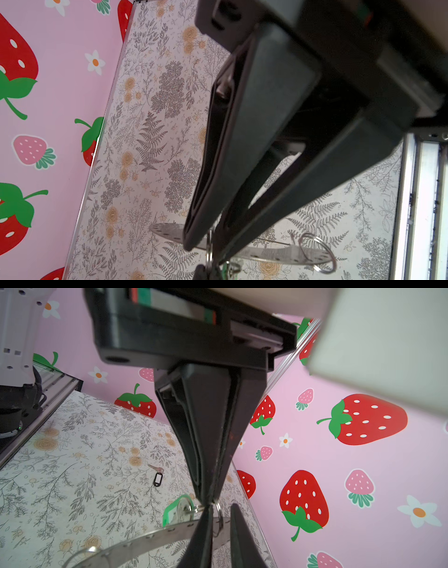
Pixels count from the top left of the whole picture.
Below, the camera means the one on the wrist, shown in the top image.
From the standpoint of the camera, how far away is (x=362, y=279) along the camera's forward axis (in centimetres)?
33.2

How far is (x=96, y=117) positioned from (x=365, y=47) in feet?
2.28

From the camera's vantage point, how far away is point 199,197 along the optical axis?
0.288 ft

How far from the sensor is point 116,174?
53.1 centimetres

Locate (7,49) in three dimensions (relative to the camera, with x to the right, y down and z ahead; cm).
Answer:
(-45.8, -17.9, 40.4)

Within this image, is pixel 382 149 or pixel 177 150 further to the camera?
pixel 177 150

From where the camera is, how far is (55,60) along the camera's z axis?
0.49 metres

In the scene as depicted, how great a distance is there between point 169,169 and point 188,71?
248 millimetres

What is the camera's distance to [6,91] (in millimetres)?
402

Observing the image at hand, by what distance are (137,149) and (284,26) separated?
0.54m

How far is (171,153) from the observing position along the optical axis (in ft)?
1.63

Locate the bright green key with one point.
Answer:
(229, 277)

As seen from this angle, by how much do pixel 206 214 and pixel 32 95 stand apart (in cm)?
59.4

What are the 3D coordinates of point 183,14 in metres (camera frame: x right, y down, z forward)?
(-0.121, -0.335, 0.599)

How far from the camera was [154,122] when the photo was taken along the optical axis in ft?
1.76

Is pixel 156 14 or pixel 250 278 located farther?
pixel 156 14

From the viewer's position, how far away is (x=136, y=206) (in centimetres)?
48.7

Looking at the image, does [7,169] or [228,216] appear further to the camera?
[7,169]
